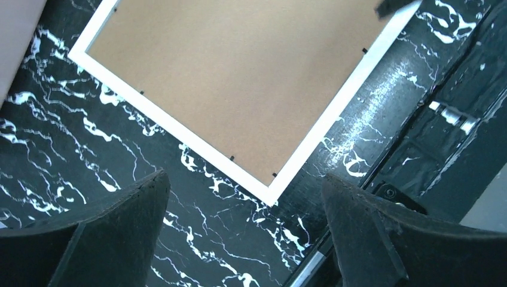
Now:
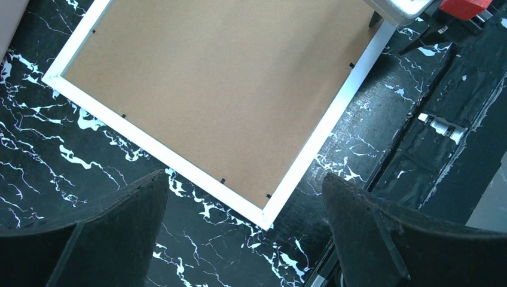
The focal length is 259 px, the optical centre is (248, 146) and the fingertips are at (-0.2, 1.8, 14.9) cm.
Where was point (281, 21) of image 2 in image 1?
[296, 4]
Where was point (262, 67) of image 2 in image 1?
[275, 50]
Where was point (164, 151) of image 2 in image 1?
[178, 128]
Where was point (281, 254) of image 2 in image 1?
[283, 229]
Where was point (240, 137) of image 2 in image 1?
[250, 117]
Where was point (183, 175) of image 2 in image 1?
[195, 151]
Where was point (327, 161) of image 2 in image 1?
[334, 144]
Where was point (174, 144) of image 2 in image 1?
[188, 122]
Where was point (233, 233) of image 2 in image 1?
[240, 207]
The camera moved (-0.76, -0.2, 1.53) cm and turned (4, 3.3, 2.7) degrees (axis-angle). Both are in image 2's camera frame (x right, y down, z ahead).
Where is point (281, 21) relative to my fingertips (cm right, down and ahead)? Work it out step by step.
In image 1: (296, 4)
Lens distortion: small
Without the rotation = (296, 4) rotated by (-4, -3.3, -2.7) degrees = (273, 26)
Parallax in x = 273 - 281 = -8 px, too small to triangulate
Estimated depth ~ 32.3 cm
Right of the camera = (x - centre x) * depth / focal length = (281 - 248) * 32.3 / 259 = 4.1 cm
Down from the camera = (y - centre y) * depth / focal length = (21 - 146) * 32.3 / 259 = -15.6 cm
Offset = (right, down, depth) - fingertips = (4.1, -15.6, 32.3) - (-0.2, 1.8, 14.9) = (4.3, -17.4, 17.4) cm
Would the fingertips close on that exact spot? no
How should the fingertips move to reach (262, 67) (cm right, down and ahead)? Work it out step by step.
In image 1: (275, 50)
Lens distortion: small
Without the rotation = (275, 50) rotated by (-4, -3.3, -2.7) degrees = (256, 70)
Parallax in x = 256 - 262 = -6 px, too small to triangulate
Estimated depth ~ 32.1 cm
Right of the camera = (x - centre x) * depth / focal length = (262 - 248) * 32.1 / 259 = 1.7 cm
Down from the camera = (y - centre y) * depth / focal length = (67 - 146) * 32.1 / 259 = -9.8 cm
Offset = (right, down, depth) - fingertips = (1.7, -9.8, 32.1) - (-0.2, 1.8, 14.9) = (1.9, -11.6, 17.2) cm
Would the fingertips close on that exact spot? no
